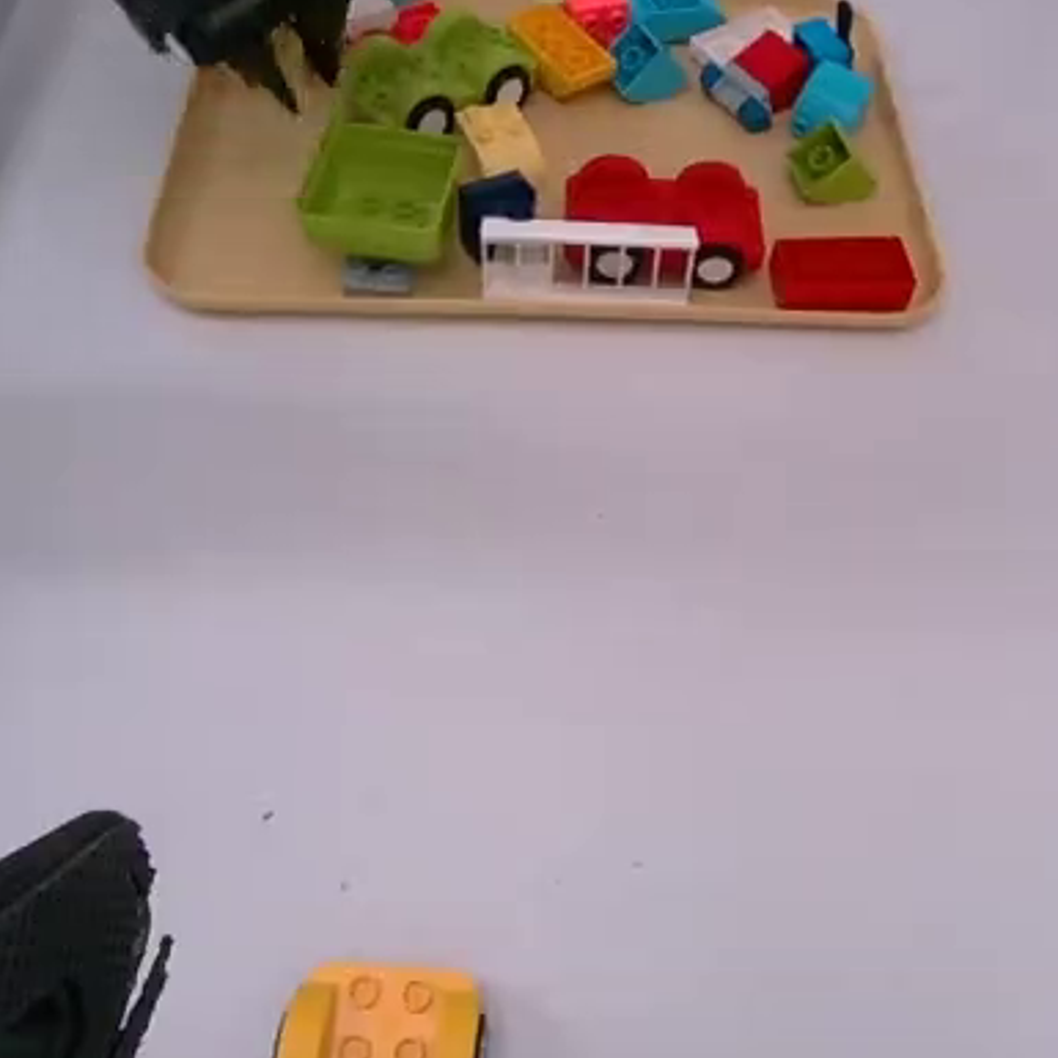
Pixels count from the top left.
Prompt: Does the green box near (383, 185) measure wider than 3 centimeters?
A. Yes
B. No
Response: A. Yes

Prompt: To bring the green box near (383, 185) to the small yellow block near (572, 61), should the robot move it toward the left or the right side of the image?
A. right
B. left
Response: A. right

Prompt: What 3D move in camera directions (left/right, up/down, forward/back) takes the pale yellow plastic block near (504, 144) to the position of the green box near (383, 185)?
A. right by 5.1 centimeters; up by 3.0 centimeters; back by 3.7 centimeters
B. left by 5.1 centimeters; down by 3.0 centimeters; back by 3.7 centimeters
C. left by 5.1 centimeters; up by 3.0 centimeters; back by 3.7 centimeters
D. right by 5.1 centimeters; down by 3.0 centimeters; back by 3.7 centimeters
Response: B. left by 5.1 centimeters; down by 3.0 centimeters; back by 3.7 centimeters

